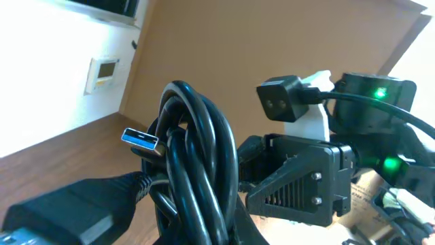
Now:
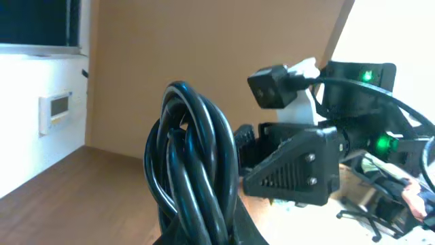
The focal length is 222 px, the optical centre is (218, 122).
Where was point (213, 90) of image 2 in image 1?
[252, 87]
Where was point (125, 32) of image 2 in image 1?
[180, 12]
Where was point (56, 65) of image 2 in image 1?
[112, 31]
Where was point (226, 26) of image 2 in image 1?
[281, 25]
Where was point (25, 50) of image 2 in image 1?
[90, 12]
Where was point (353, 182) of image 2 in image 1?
[368, 214]
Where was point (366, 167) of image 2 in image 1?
[388, 202]
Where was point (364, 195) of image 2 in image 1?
[378, 230]
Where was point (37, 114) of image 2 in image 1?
[86, 73]
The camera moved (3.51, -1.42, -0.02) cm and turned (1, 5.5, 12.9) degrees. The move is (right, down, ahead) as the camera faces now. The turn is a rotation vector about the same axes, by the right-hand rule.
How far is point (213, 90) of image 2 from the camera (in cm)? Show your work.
Match in image 1: (252, 87)
Lens distortion: small
With the camera's turn undone = (252, 87) rotated by (-1, -5.5, -12.9) degrees = (222, 87)
Disparity in x = 222 − 213 = 9 px, too small to triangulate
Estimated depth ≈ 84.2 cm
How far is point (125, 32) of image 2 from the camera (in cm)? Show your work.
Match in image 1: (180, 12)
Lens distortion: small
With the camera's turn undone = (180, 12) rotated by (-1, -5.5, -12.9) degrees = (134, 28)
Disparity in x = 134 − 125 = 9 px, too small to triangulate
Estimated depth ≈ 80.6 cm
